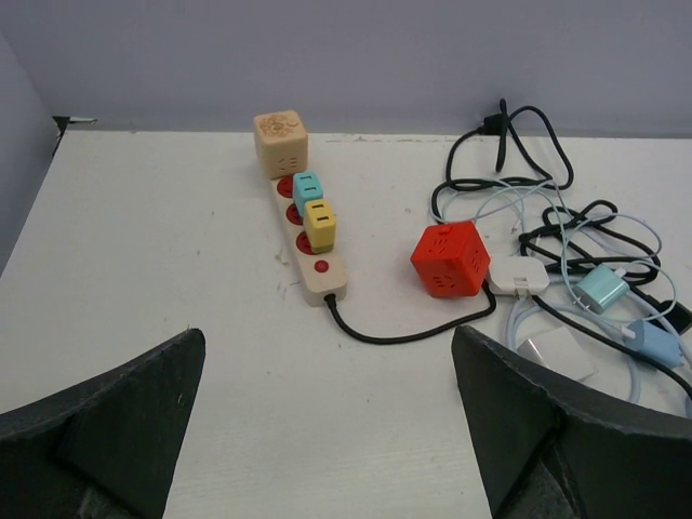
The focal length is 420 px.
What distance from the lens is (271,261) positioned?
490mm

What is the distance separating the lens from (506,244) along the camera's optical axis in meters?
0.54

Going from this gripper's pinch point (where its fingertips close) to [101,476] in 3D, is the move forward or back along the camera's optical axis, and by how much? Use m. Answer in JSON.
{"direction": "back", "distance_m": 0.064}

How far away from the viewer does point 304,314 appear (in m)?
0.46

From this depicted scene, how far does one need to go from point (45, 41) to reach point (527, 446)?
686 mm

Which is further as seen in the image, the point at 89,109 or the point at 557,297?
the point at 89,109

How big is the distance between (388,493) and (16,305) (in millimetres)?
414

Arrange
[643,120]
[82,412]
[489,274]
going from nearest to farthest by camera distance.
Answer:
[82,412]
[489,274]
[643,120]

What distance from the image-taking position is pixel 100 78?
0.57 m

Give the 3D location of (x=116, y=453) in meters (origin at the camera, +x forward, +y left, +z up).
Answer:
(0.090, 0.051, -0.041)

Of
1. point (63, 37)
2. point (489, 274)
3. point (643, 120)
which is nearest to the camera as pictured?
point (489, 274)

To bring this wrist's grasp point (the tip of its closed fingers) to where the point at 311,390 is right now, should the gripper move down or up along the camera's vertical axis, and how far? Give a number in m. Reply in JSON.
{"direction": "down", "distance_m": 0.099}

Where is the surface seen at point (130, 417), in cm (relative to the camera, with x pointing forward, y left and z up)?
(9.5, 5.1, -3.5)

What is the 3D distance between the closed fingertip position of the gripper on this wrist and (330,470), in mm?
272

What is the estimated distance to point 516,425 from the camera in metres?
0.10

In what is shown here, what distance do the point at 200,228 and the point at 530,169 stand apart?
477mm

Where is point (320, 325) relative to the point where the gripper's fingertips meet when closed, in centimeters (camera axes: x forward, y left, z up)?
(30.0, 2.6, -4.2)

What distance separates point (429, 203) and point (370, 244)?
4.40 inches

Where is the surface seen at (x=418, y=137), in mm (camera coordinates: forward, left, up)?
(646, -101, 192)

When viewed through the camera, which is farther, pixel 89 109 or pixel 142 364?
pixel 89 109

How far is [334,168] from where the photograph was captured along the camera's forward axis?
0.59 meters

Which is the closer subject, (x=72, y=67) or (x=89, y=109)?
(x=72, y=67)

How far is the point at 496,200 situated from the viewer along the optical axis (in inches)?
22.97

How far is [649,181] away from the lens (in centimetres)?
64.3

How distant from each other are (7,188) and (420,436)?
561 mm

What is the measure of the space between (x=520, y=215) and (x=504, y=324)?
0.576ft

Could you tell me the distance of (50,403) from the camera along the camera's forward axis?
84 millimetres
